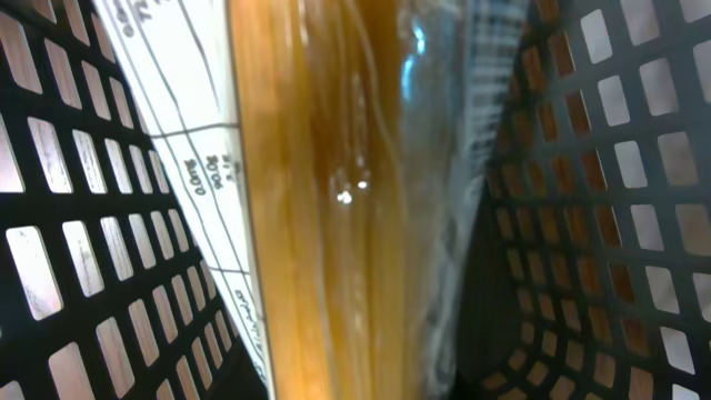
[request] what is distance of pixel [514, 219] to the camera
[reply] 293 mm
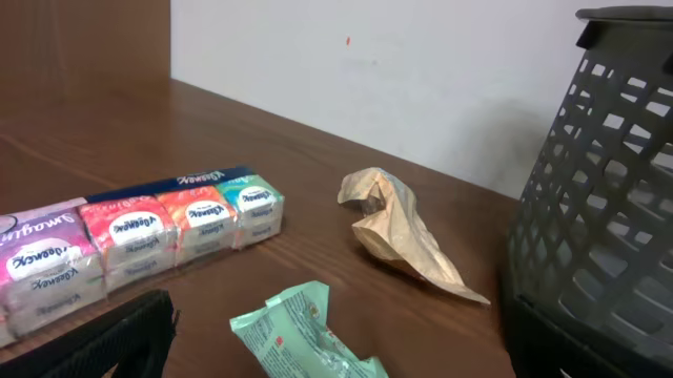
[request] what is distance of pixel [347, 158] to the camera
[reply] 579 mm
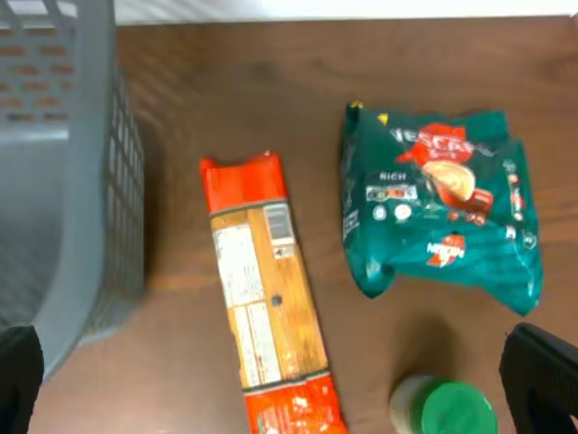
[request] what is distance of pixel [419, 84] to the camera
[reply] 534 mm
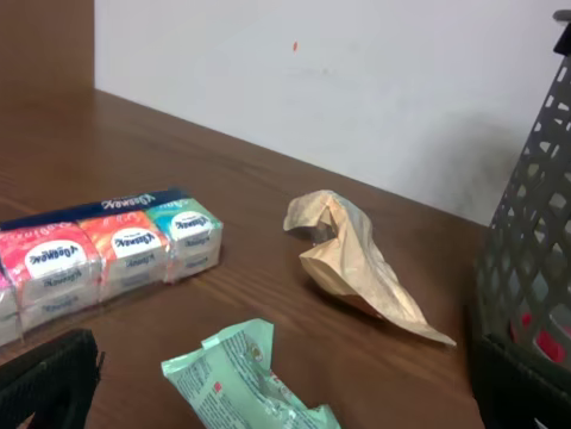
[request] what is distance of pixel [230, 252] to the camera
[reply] 400 mm
